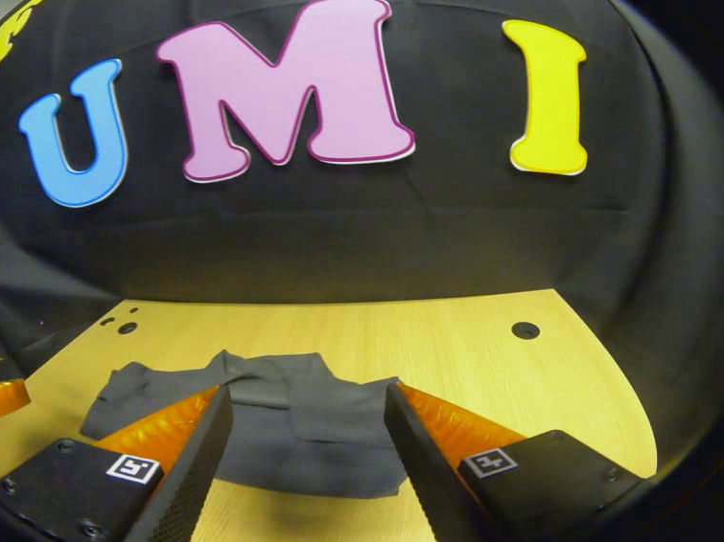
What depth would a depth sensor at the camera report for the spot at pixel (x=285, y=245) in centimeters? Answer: approx. 51.8 centimeters
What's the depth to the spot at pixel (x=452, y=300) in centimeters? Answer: approx. 60.3 centimeters
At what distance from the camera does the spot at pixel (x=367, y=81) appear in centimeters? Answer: approx. 34.1 centimeters
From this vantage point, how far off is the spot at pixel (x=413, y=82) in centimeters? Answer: approx. 34.2 centimeters
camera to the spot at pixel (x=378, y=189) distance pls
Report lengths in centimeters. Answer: approx. 44.6 centimeters
